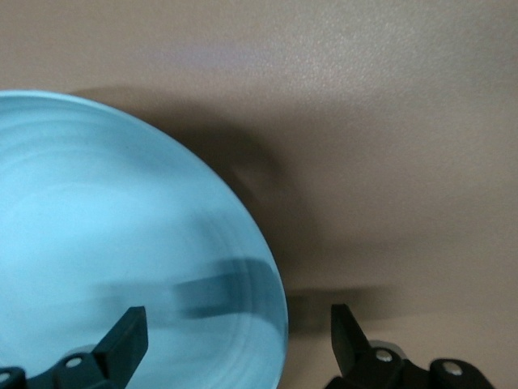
For alignment with the light blue plate seen at <117, 220>, how much vertical motion in the tool frame does the gripper need?
(a) down 50 millimetres (b) up 50 millimetres
(b)
From the wrist camera, does the light blue plate seen at <117, 220> show up left or right of the gripper?
(a) left (b) right
(a)
How far from the camera would you say the light blue plate seen at <117, 220> is?
(a) 146 millimetres (b) 297 millimetres (c) 208 millimetres
(a)
